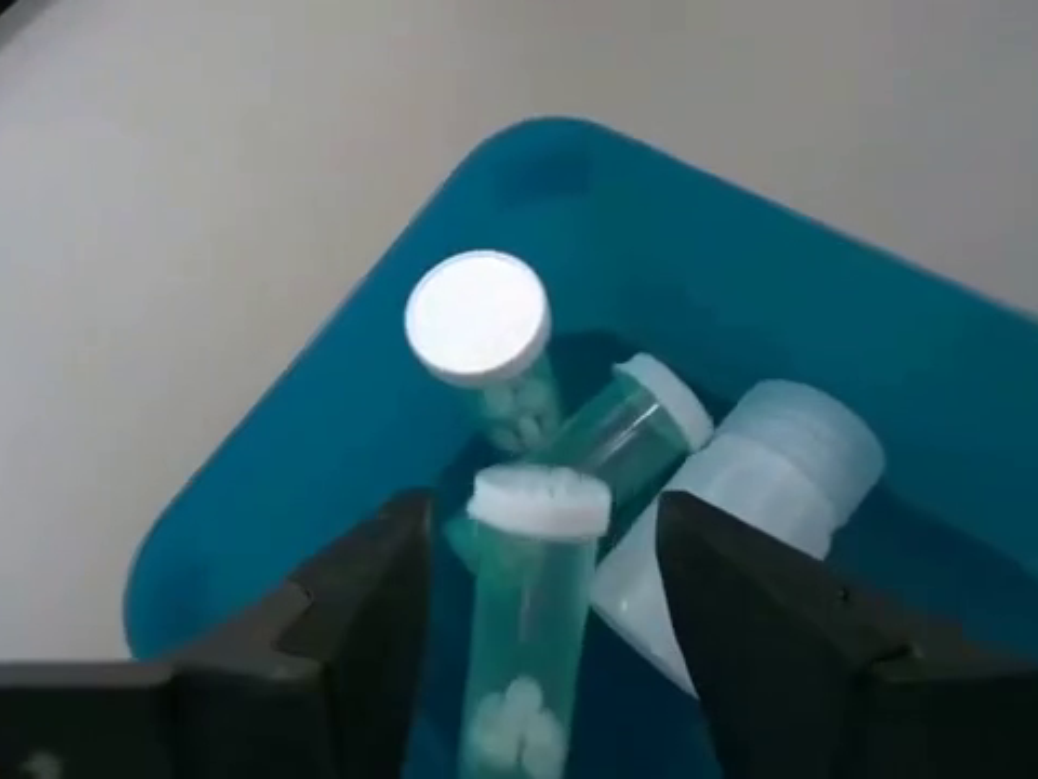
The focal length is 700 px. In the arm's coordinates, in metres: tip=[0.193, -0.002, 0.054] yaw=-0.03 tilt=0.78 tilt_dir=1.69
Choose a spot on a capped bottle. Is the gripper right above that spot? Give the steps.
Capped bottle: pixel (530, 593)
Going straight down, the gripper lands at: (557, 552)
Gap right in the picture ≈ -0.006 m
Gap up in the picture ≈ -0.008 m
Picture right, in the arm's axes = (cos(yaw), sin(yaw)) = (cos(-0.03), sin(-0.03)) = (1.000, -0.030)
Picture up, in the arm's axes = (-sin(yaw), cos(yaw)) = (0.030, 1.000)
Move = gap right * picture right + gap up * picture up = -0.006 * (1.000, -0.030) + (-0.008) * (0.030, 1.000) = (-0.006, -0.008) m
Target = tip + move = (0.193, -0.002) + (-0.006, -0.008) = (0.187, -0.010) m
Distance to move = sqrt((-0.006)^2 + (-0.008)^2) = 0.010 m
Lined up (within 0.02 m)? 0.010 < 0.02, so yes
